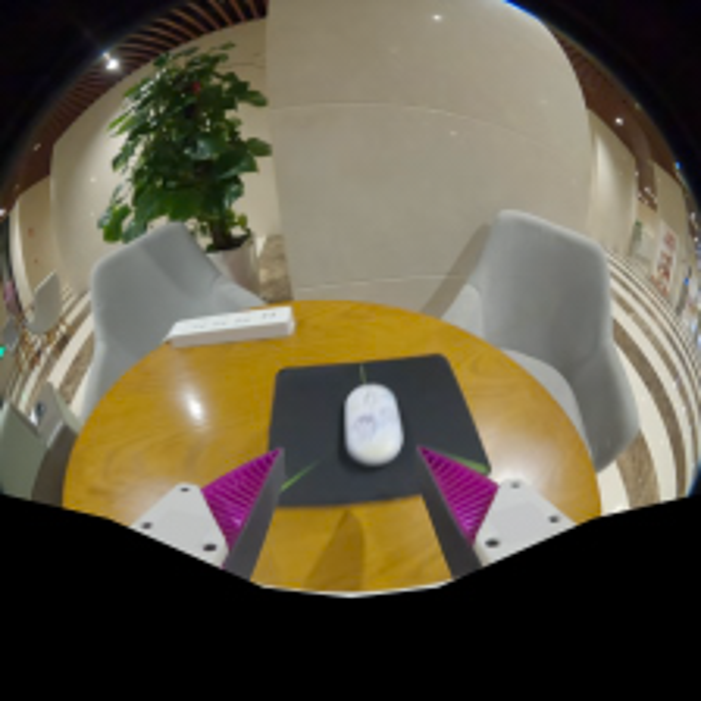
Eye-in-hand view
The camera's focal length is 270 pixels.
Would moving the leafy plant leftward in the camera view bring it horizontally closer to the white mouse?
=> No
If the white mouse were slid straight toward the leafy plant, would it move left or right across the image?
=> Left
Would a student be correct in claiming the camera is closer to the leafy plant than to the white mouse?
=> No
